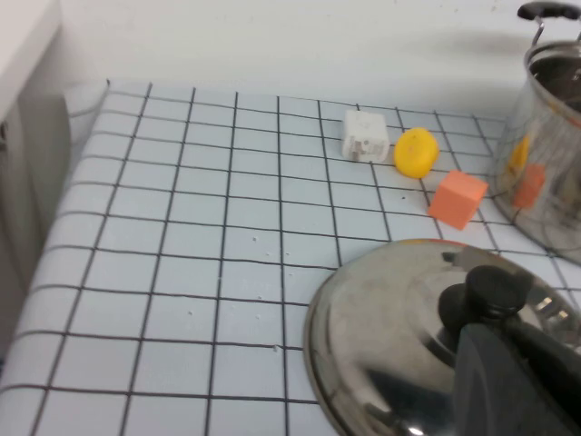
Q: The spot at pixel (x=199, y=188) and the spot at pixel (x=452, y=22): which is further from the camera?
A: The spot at pixel (x=452, y=22)
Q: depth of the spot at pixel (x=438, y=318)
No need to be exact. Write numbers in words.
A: Thirty-eight centimetres
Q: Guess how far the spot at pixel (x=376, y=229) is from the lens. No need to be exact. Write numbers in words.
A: Fifty-two centimetres
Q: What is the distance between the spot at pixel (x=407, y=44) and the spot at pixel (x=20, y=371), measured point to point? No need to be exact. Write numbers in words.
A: Fifty-five centimetres
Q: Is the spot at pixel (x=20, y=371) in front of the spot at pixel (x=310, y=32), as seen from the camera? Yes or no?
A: Yes
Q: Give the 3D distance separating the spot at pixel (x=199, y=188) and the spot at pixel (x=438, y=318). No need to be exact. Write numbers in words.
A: Twenty-six centimetres
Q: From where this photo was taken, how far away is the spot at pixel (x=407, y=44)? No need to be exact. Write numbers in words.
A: Sixty-seven centimetres
